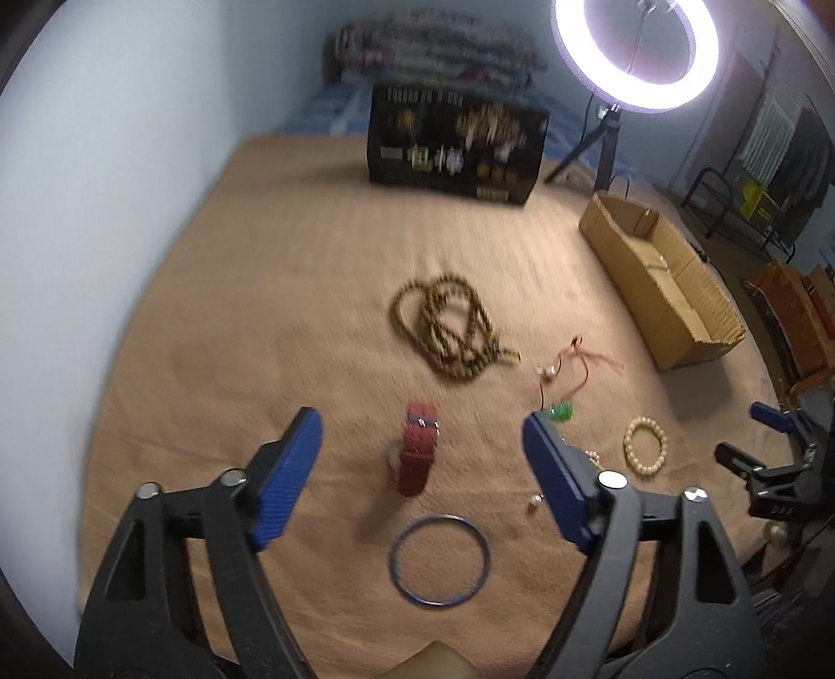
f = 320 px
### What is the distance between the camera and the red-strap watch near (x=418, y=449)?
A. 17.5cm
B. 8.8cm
A.

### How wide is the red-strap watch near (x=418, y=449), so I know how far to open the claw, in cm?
2.0cm

